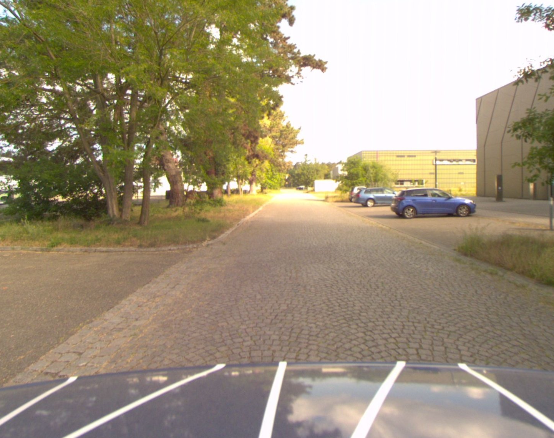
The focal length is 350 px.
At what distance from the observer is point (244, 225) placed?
1586cm

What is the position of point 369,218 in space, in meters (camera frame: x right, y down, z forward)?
(4.96, -0.05, 18.58)

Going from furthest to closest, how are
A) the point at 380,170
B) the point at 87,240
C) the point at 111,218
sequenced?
1. the point at 380,170
2. the point at 111,218
3. the point at 87,240

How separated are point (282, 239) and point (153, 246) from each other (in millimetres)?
3890

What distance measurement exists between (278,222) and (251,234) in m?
3.79

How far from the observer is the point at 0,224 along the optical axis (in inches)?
444

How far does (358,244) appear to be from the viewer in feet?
33.6

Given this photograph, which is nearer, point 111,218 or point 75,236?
point 75,236

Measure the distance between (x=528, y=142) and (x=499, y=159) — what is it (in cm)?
2919

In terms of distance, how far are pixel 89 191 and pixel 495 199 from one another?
2971 centimetres

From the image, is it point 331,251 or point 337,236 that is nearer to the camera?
point 331,251

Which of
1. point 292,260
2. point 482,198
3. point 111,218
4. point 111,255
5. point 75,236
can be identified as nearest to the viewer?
point 292,260

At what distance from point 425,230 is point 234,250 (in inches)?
320

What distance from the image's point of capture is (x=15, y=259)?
8646 mm

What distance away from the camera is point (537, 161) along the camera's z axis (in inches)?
256

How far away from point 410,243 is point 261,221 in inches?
297

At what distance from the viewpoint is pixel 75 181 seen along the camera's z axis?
11.4m

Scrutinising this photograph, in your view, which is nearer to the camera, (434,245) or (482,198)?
(434,245)

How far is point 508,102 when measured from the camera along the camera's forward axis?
29075mm

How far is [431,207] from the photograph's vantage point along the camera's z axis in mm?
16869

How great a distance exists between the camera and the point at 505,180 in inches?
1188

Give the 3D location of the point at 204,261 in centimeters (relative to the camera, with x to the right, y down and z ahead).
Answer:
(-173, 98, 853)

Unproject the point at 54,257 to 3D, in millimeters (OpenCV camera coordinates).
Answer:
(-5394, 919, 8737)
